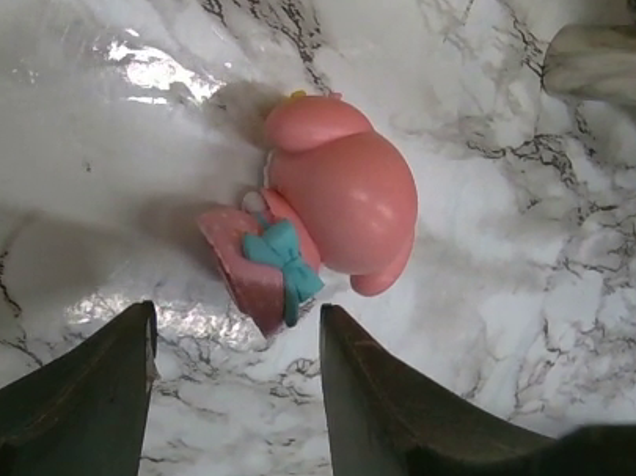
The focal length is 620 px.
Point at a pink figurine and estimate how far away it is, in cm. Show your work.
Pixel: (336, 208)
Edges: (234, 296), (388, 142)
Apparent span = sqrt((388 - 234)^2 + (296 - 142)^2) = 218 px
Physical span ≈ 5.5 cm
Depth = focal length * physical span / apparent span = 620 * 5.5 / 218 = 15.6 cm
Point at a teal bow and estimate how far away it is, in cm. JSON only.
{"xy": [277, 247], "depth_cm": 14.8}
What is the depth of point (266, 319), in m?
0.150
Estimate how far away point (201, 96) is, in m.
0.161
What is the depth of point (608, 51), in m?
0.203
